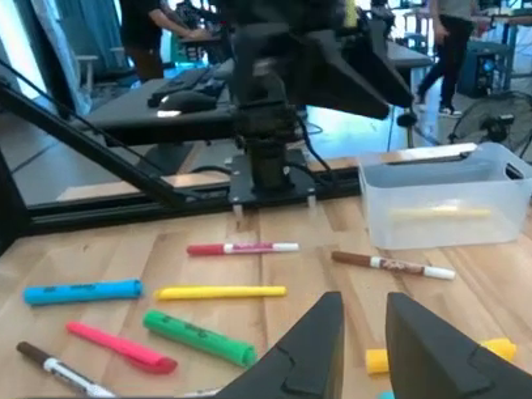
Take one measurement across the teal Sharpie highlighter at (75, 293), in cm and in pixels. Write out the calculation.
Real size: about 12.1 cm
Endpoints: (24, 297), (141, 288)
Size in pixels = sqrt((141 - 24)^2 + (297 - 288)^2) = 117 px
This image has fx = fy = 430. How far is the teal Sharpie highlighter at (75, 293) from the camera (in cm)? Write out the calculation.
Depth = focal length * real size / size in pixels = 430 * 12.1 / 117 = 44.5 cm
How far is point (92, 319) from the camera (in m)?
0.42
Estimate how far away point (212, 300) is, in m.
0.43
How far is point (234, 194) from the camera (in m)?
0.61
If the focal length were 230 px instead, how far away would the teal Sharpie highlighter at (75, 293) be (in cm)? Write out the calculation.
Depth = focal length * real size / size in pixels = 230 * 12.1 / 117 = 23.8 cm
